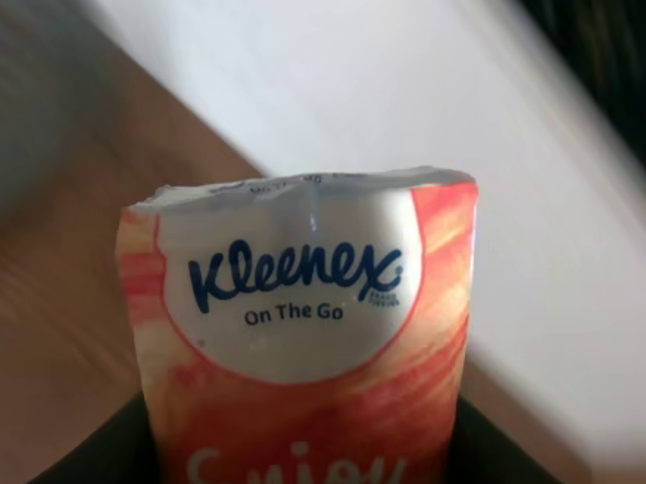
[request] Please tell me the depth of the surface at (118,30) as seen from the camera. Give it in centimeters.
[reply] Somewhere near 59.5 cm.
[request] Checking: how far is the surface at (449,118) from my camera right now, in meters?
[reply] About 0.552 m from the camera.
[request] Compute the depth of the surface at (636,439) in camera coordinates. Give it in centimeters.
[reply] I'd say 99.1 cm.
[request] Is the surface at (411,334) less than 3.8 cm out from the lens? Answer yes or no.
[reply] No.
